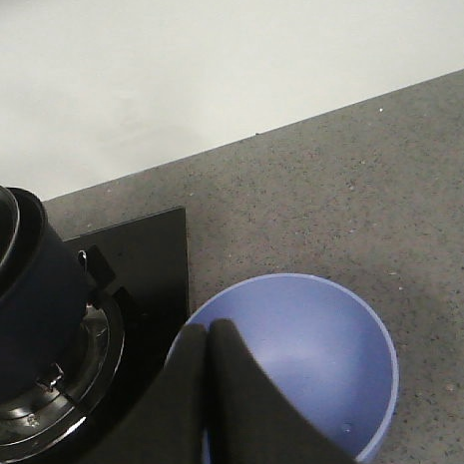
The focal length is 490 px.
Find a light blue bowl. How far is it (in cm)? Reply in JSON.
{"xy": [321, 344], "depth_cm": 37.7}
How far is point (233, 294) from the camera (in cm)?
36.6
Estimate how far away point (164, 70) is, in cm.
56.3
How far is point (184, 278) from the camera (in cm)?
48.3
